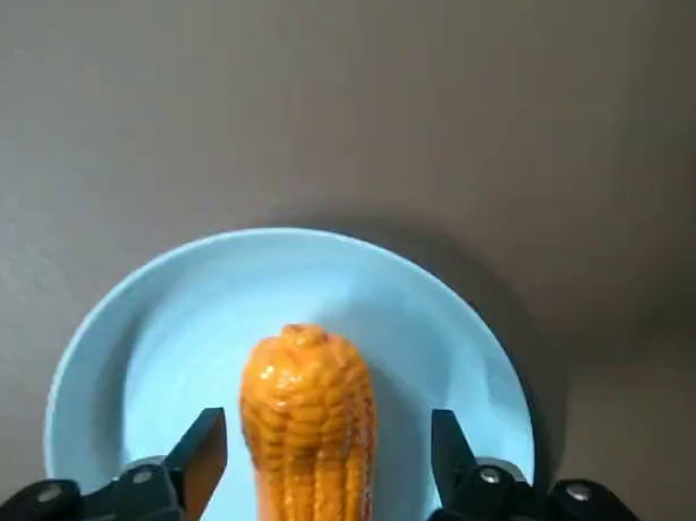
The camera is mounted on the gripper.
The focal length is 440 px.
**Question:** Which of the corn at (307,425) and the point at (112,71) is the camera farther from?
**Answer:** point at (112,71)

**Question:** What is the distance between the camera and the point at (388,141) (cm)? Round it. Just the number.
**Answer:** 16

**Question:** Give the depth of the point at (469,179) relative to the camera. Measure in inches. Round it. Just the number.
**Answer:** 6

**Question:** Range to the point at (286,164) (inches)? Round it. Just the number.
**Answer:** 6

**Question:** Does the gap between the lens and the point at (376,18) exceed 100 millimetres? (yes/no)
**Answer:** yes

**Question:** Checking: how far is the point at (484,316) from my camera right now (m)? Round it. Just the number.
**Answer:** 0.17

